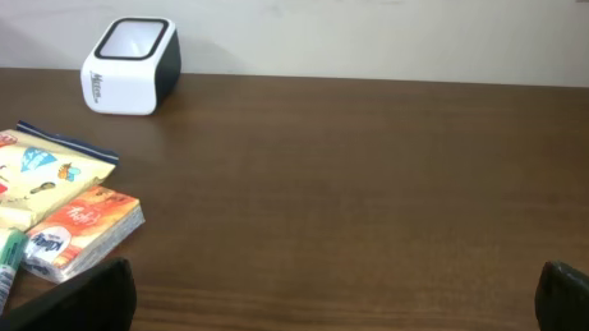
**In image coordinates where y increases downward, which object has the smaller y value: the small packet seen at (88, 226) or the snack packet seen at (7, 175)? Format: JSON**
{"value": "the snack packet"}

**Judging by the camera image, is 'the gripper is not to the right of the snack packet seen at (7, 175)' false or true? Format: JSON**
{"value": "false"}

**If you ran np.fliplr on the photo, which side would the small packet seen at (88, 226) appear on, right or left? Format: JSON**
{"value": "right"}

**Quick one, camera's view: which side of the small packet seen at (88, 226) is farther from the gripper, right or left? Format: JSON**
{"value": "left"}

